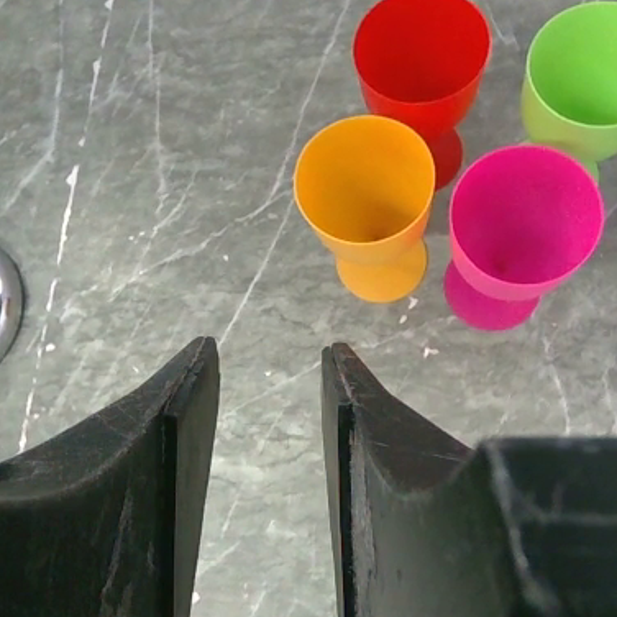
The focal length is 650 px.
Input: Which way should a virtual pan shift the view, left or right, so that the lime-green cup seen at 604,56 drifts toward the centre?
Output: right
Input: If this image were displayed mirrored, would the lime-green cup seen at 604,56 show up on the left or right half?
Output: left
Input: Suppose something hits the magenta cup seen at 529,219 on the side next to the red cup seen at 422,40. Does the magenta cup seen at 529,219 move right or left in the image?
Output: right
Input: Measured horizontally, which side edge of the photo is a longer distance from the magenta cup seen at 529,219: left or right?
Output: left
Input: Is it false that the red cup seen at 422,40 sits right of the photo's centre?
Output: no
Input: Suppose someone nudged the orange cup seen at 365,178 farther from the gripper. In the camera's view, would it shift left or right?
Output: right
